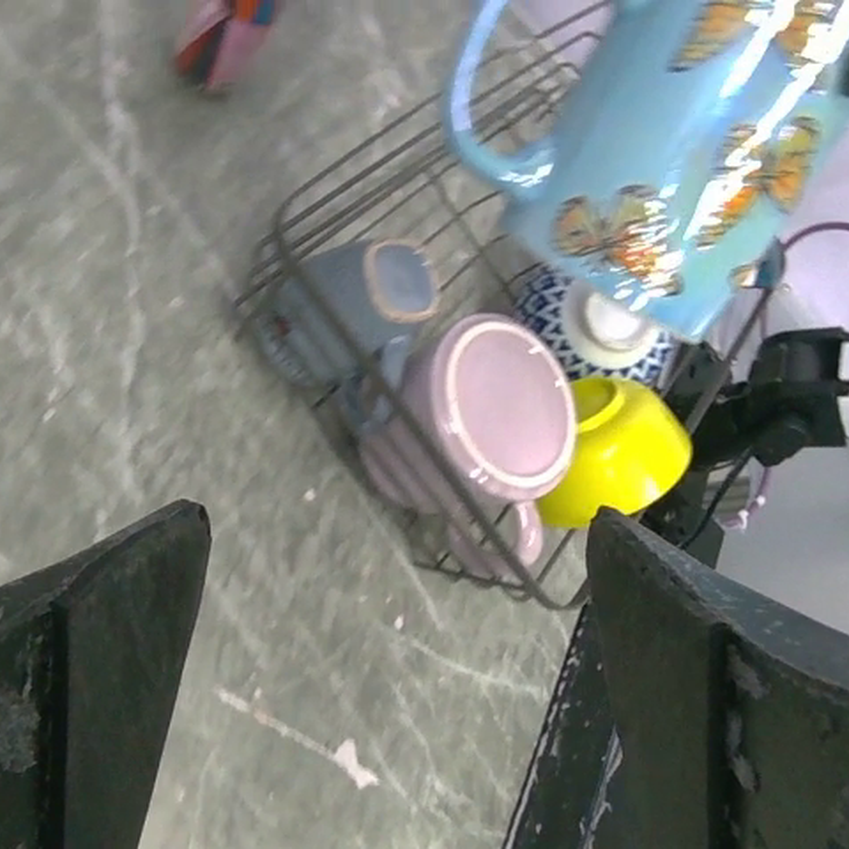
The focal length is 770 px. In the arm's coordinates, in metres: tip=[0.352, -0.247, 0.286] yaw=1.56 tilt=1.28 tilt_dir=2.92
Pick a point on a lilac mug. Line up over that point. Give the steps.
Lilac mug: pixel (485, 397)
Going straight down, the gripper lands at: (88, 616)
Error right in the picture ≈ 0.156 m
Error up in the picture ≈ 0.113 m
Picture right, in the arm's axes = (cos(yaw), sin(yaw)) = (cos(1.56), sin(1.56)) = (0.011, 1.000)
Picture up, in the arm's axes = (-sin(yaw), cos(yaw)) = (-1.000, 0.011)
Move = error right × picture right + error up × picture up = 0.156 × (0.011, 1.000) + 0.113 × (-1.000, 0.011) = (-0.111, 0.157) m
New position = tip + move = (0.352, -0.247) + (-0.111, 0.157) = (0.241, -0.090) m
Distance to move = √((-0.111)² + 0.157²) = 0.192 m
Already lined up (within 0.02 m)? 0.192 ≥ 0.02, so no
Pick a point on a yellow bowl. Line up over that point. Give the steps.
Yellow bowl: pixel (632, 451)
Going straight down, the gripper lands at: (88, 616)
Error right in the picture ≈ 0.254 m
Error up in the picture ≈ 0.099 m
Picture right, in the arm's axes = (cos(yaw), sin(yaw)) = (cos(1.56), sin(1.56)) = (0.011, 1.000)
Picture up, in the arm's axes = (-sin(yaw), cos(yaw)) = (-1.000, 0.011)
Move = error right × picture right + error up × picture up = 0.254 × (0.011, 1.000) + 0.099 × (-1.000, 0.011) = (-0.096, 0.255) m
New position = tip + move = (0.352, -0.247) + (-0.096, 0.255) = (0.256, 0.008) m
Distance to move = √((-0.096)² + 0.255²) = 0.272 m
Already lined up (within 0.02 m)? 0.272 ≥ 0.02, so no
